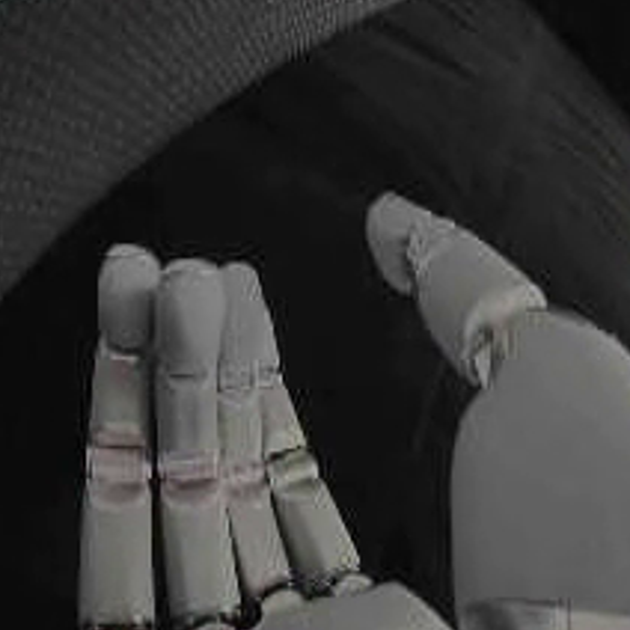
(1) distance camera the spot at (54, 129)
Use cm.
Solution: 19
(2) Checking: how far is the spot at (221, 66) from my camera right now, in cm?
Solution: 30
(3) Which has the larger depth value, the spot at (43, 144) or the spot at (268, 43)?
Solution: spot at (268, 43)
(4) what's the real distance the spot at (54, 129) to the spot at (280, 43)
Use cm.
Solution: 25
(5) From this vantage point, how far off is the spot at (129, 132), in cm?
Solution: 25
